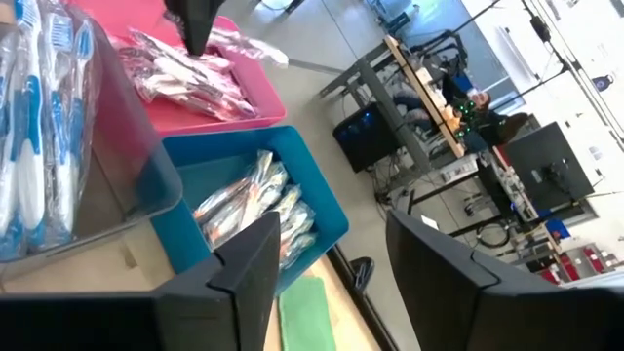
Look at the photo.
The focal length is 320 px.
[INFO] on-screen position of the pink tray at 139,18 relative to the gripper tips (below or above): above
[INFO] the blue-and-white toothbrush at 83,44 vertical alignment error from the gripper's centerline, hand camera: 64 mm up
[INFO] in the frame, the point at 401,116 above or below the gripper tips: above
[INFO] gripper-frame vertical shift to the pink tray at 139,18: 97 mm up
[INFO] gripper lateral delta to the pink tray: 217 mm left
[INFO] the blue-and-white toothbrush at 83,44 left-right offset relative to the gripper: 201 mm left
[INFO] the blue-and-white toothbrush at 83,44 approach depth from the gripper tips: 188 mm
